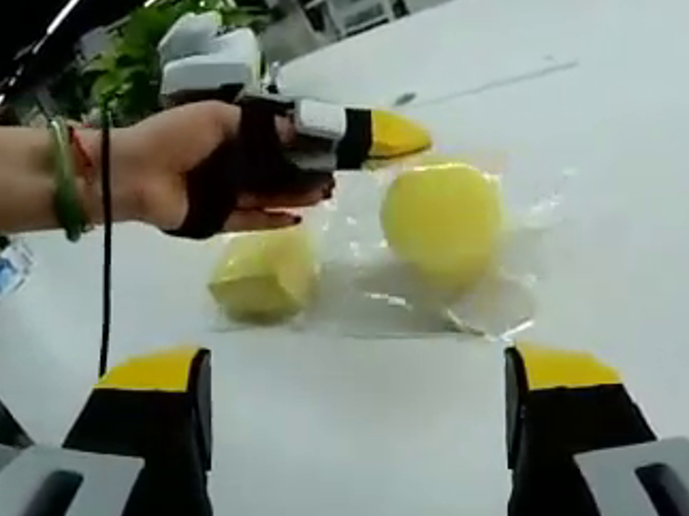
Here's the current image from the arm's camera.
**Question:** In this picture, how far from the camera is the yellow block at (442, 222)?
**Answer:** It's about 28.8 centimetres away.

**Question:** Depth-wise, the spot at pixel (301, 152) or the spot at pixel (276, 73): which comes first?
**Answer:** Should be the spot at pixel (301, 152).

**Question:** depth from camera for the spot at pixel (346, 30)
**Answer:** I'd estimate 333.4 centimetres.

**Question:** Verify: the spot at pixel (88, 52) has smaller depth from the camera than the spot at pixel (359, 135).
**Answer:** no

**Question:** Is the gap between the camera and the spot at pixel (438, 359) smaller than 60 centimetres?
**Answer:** yes

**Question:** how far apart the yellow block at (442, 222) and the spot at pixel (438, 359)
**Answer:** About 8.8 centimetres.

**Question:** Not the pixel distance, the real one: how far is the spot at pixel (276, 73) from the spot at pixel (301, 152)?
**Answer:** Best guess: 87.7 centimetres.

